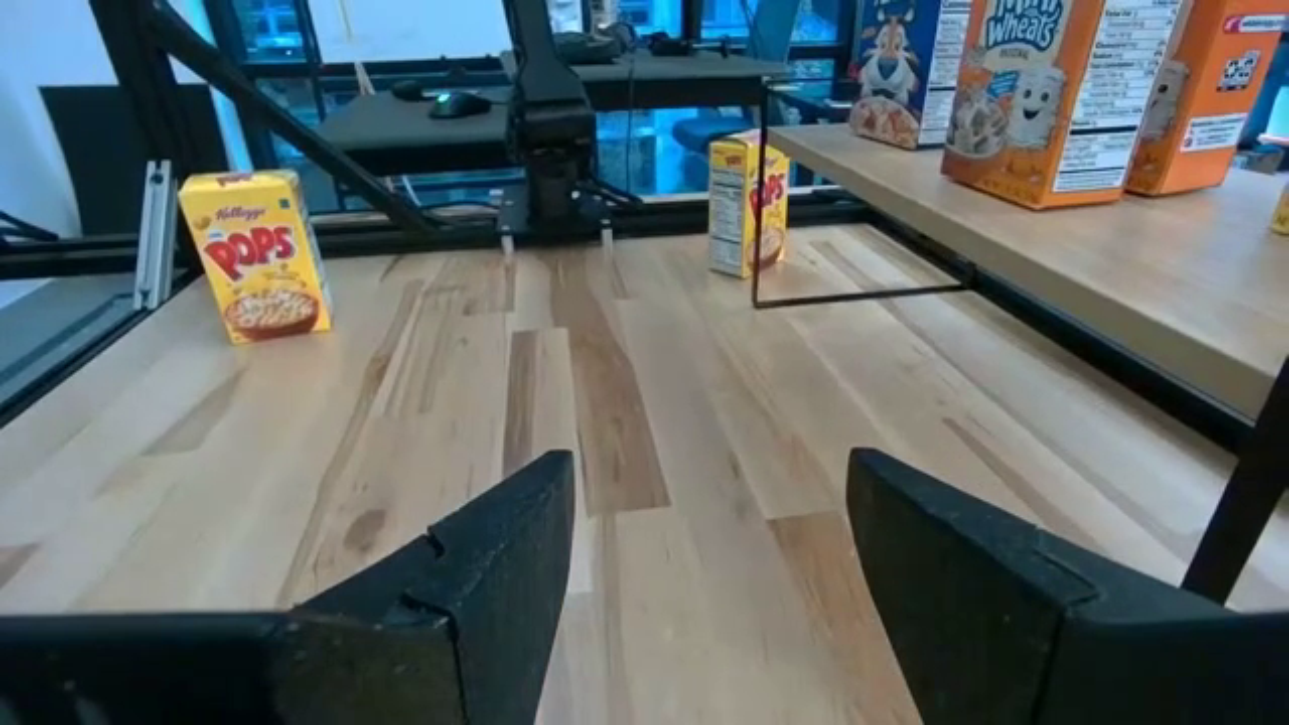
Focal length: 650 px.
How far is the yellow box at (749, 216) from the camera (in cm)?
58.2
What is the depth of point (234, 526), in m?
0.328
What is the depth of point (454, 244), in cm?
71.5
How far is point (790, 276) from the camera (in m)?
0.628
